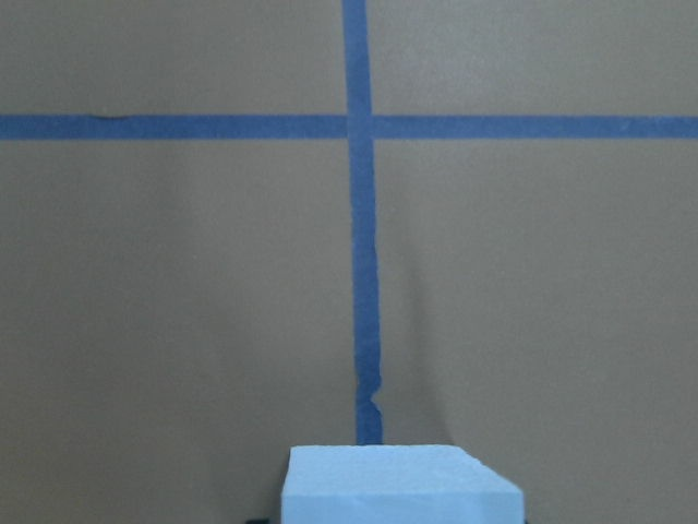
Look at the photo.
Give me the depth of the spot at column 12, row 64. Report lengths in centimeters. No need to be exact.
19
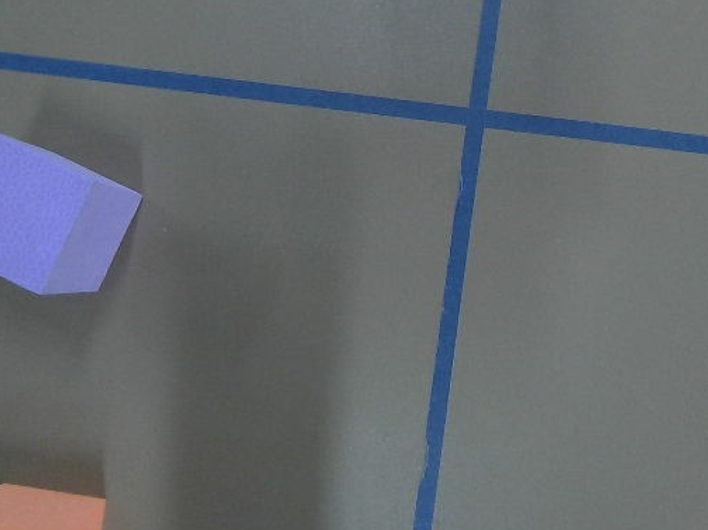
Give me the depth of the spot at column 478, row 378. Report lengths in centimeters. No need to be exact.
36
